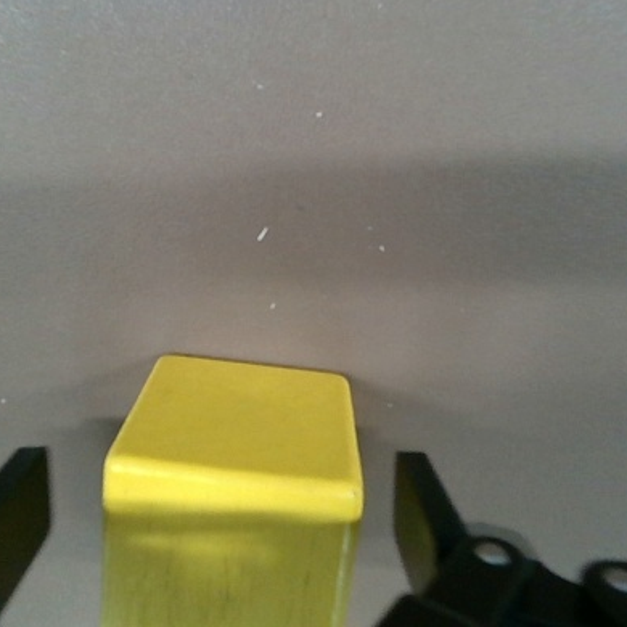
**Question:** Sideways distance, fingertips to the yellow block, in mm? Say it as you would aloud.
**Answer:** Four millimetres to the right

